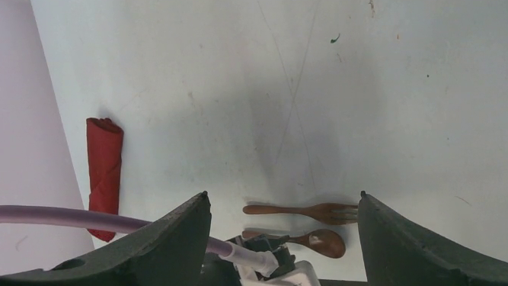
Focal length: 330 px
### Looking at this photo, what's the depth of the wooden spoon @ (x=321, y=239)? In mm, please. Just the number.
358

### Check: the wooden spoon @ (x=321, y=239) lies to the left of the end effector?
No

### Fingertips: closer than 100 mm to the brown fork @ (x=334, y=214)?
No

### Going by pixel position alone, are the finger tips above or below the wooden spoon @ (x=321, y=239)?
Above

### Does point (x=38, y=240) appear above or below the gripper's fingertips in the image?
Below

